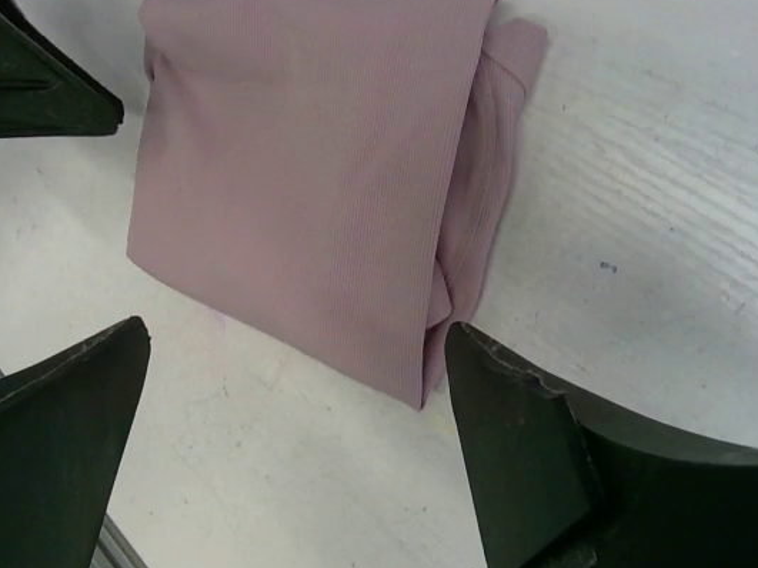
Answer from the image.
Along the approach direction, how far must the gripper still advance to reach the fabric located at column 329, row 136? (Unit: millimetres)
roughly 142 mm
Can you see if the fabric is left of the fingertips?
no
